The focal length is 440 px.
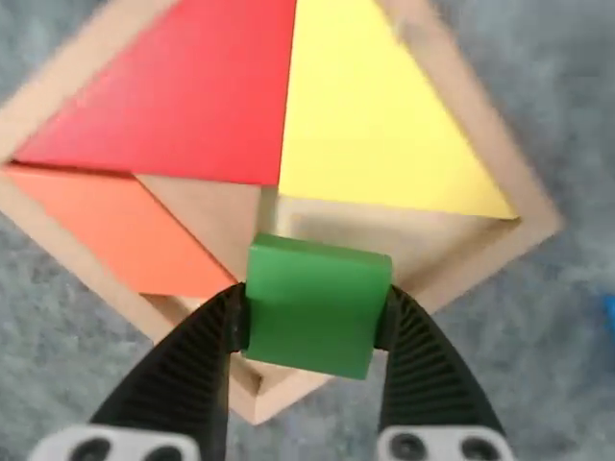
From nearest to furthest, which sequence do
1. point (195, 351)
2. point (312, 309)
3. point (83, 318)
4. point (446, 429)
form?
point (446, 429) → point (195, 351) → point (312, 309) → point (83, 318)

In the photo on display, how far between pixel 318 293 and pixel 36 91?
0.293 feet

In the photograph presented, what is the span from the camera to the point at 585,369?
0.164m

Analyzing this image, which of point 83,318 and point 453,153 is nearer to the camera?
point 453,153

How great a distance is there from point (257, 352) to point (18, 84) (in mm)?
98

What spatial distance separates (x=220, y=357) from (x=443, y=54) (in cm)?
9.1

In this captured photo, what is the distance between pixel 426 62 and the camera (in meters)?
0.111

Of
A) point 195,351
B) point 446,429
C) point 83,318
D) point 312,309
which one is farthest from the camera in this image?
point 83,318

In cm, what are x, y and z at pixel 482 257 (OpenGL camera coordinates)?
(5.6, -1.0, -13.5)

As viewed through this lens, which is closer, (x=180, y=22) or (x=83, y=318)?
(x=180, y=22)

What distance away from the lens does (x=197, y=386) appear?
3.47 inches

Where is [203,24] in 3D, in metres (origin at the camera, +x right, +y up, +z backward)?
(-0.024, 0.049, -0.107)

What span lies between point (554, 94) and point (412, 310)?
2.94 inches

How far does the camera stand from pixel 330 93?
0.371 feet

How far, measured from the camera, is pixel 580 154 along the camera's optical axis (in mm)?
132

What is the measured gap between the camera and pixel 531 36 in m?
0.119

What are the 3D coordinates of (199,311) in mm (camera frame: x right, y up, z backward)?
(-25, -21, -108)

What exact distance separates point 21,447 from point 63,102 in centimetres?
13.6

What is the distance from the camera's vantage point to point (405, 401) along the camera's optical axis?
0.281 ft

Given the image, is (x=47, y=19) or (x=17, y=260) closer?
(x=47, y=19)

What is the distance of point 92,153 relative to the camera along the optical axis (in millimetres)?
117

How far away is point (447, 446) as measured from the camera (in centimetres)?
7.3
